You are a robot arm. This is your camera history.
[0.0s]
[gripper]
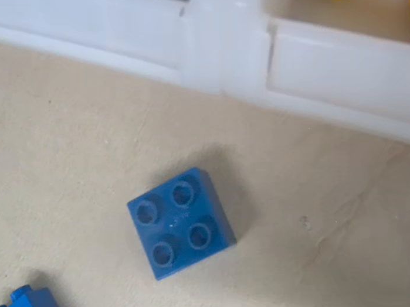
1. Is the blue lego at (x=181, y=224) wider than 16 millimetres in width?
Yes
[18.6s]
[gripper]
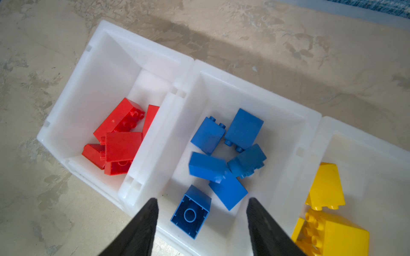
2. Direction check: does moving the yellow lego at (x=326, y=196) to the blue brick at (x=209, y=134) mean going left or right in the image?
left
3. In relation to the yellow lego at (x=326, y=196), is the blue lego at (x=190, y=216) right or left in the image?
left
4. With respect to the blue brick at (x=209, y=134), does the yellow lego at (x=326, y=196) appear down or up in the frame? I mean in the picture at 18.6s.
down
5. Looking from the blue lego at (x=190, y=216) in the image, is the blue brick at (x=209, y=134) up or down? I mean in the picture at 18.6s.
up
